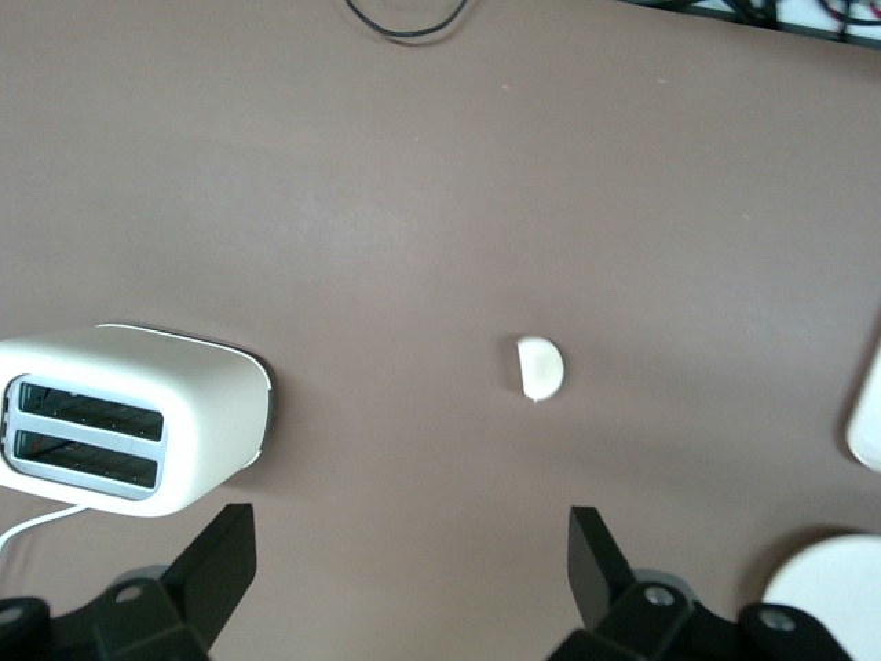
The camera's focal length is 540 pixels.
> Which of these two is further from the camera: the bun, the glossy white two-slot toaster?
The bun.
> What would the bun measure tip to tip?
64 mm.
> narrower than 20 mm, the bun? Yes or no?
No.
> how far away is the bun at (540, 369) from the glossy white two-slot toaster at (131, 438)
380 mm.
